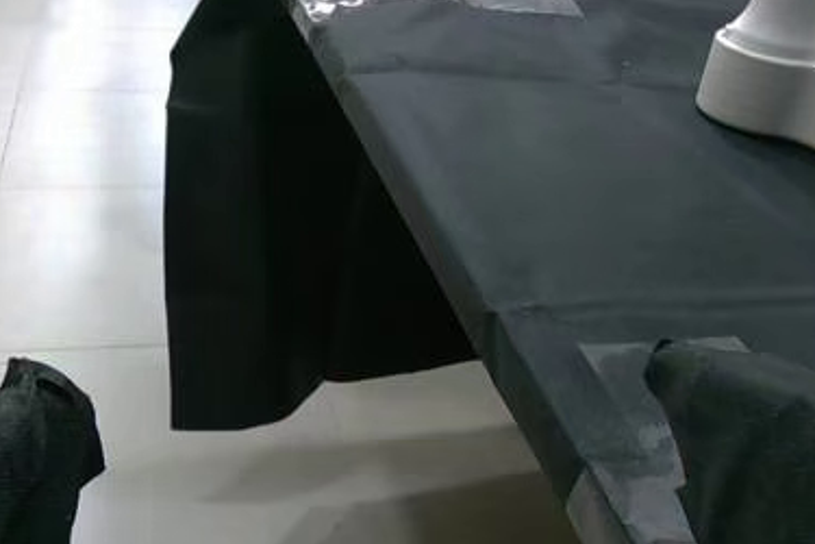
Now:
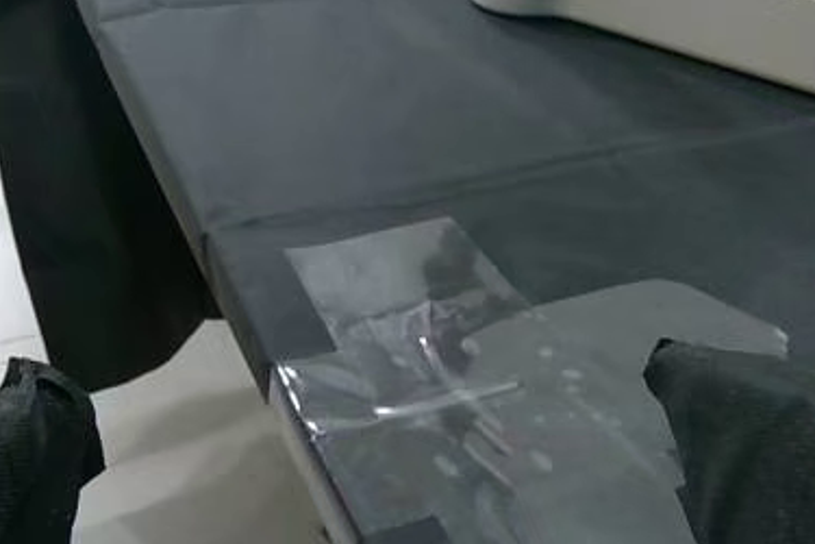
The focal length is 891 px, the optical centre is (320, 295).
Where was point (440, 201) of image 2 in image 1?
[725, 319]
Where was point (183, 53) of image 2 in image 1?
[436, 120]
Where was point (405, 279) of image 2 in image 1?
hidden
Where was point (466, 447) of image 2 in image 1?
out of view
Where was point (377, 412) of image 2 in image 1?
hidden
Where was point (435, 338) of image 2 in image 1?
hidden
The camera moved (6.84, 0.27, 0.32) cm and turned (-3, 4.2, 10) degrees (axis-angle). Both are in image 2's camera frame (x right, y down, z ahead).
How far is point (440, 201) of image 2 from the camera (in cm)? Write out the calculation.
Match in image 1: (725, 319)
Lens distortion: small
With the camera's turn undone = (725, 319) rotated by (3, -4.2, -10) degrees = (644, 209)
Shift in x = 644 − 440 = 204 px
Pixels from centre = 644 − 320 = 324 px
Depth = (focal length × move right − pixels from centre × move ahead) ÷ shift = (891 × 6.84 − 324 × 0.32) ÷ 204 = (6094.44 − 103.68) ÷ 204 = 5990.76 ÷ 204 = 29.4 cm
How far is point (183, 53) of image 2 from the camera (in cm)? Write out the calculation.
Match in image 1: (436, 120)
Lens distortion: small
With the camera's turn undone = (436, 120) rotated by (3, -4.2, -10) degrees = (335, 60)
Shift in x = 335 − 183 = 152 px
Pixels from centre = 335 − 320 = 15 px
Depth = (focal length × move right − pixels from centre × move ahead) ÷ shift = (891 × 6.84 − 15 × 0.32) ÷ 152 = (6094.44 − 4.8) ÷ 152 = 6089.64 ÷ 152 = 40.1 cm
